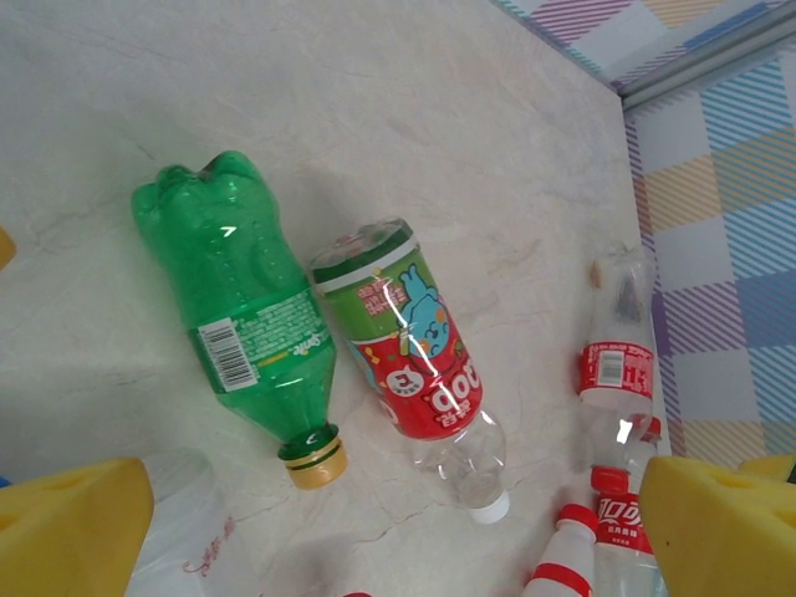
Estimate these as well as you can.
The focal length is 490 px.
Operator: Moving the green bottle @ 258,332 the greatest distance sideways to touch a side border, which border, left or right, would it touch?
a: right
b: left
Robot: a
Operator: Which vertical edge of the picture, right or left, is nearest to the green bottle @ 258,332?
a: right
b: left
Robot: b
